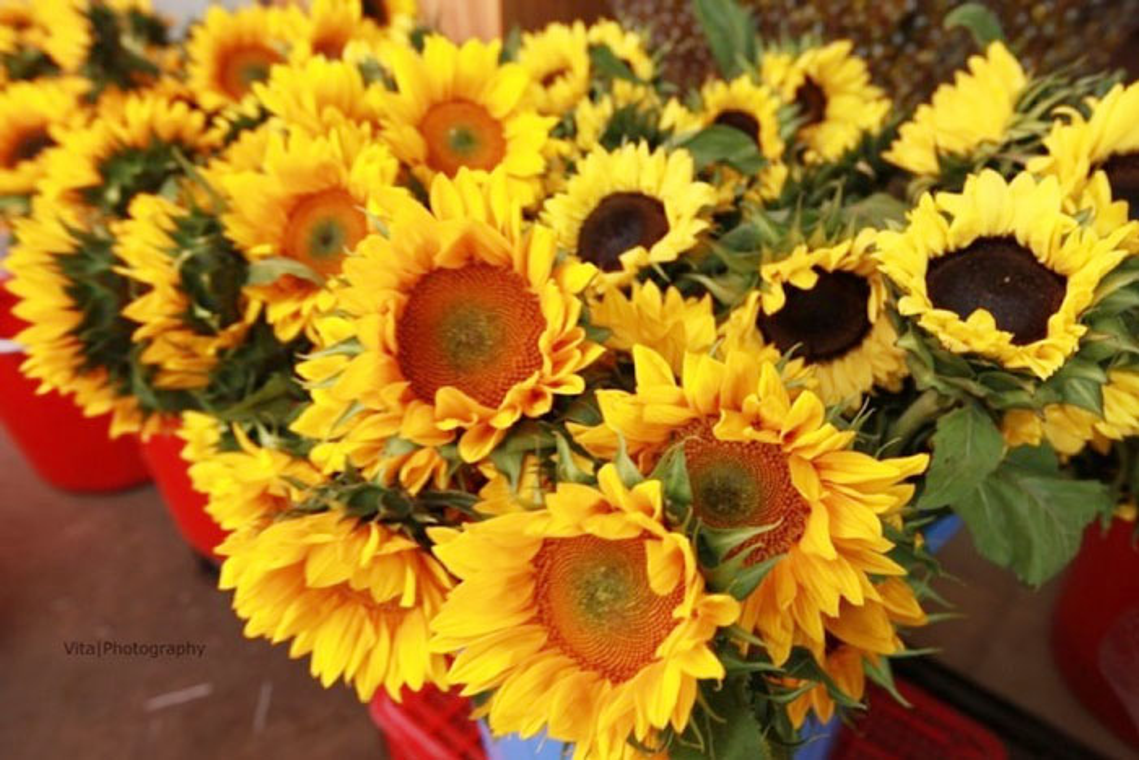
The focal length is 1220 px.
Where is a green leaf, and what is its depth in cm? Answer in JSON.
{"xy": [1030, 513], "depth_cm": 60.9}
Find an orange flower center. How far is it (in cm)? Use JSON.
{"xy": [602, 604], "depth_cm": 50.5}
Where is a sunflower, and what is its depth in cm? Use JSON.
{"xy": [767, 484], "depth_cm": 52.0}
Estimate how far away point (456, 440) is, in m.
0.549
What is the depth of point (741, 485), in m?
0.520
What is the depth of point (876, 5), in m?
0.895
